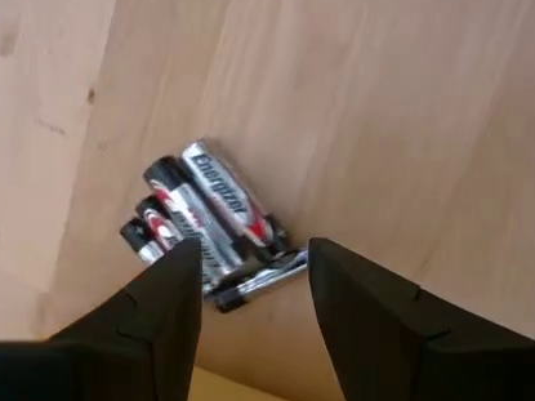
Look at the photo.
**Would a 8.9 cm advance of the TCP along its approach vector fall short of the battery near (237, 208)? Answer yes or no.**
no

